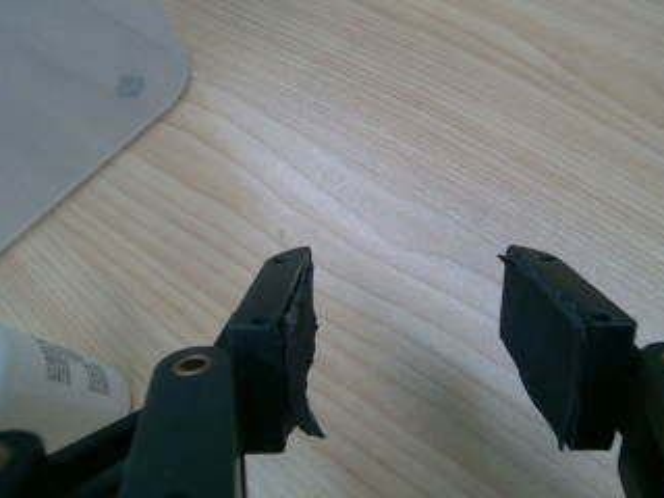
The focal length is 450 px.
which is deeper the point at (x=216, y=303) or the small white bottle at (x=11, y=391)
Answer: point at (x=216, y=303)
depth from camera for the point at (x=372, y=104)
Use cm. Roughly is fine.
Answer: 18
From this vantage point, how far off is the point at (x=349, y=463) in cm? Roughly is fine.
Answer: 12
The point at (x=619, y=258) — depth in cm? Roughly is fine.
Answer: 14
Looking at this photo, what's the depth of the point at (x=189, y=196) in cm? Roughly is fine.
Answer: 17
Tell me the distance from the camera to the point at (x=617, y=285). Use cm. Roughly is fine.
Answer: 13
